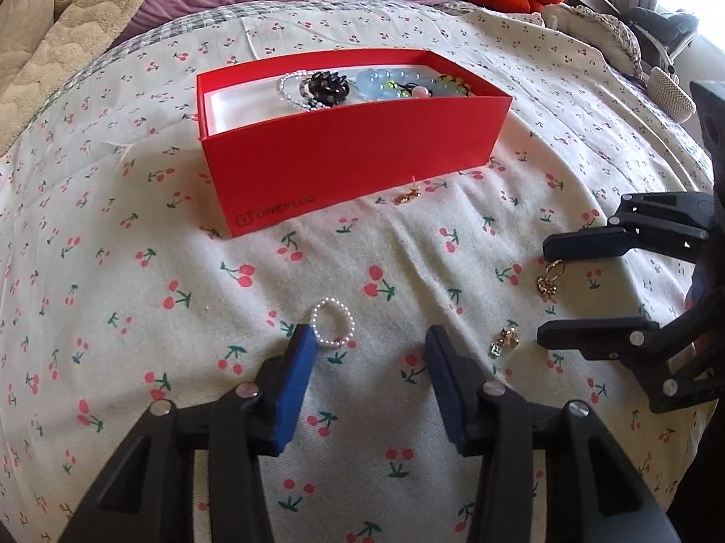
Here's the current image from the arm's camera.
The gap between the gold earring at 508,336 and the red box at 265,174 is 0.09 metres.
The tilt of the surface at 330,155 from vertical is 5 degrees.
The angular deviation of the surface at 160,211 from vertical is 90 degrees.
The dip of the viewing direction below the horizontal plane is 59 degrees.
